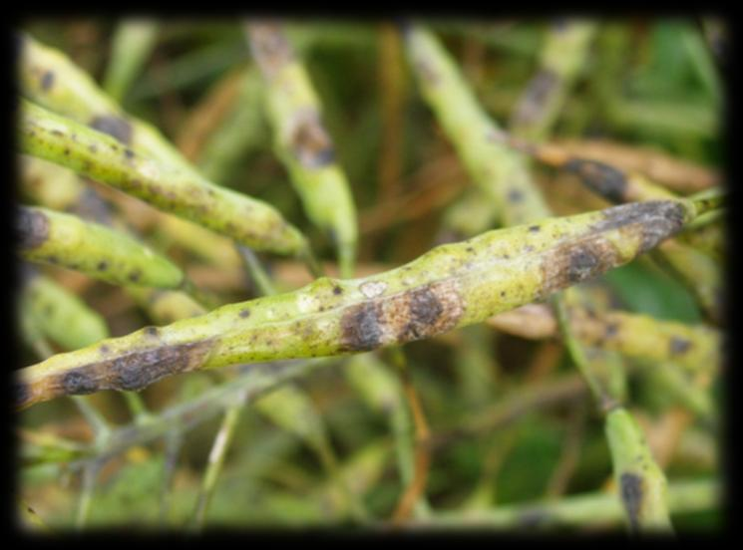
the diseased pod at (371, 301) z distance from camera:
11.9 cm.
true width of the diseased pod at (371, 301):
0.5 cm.
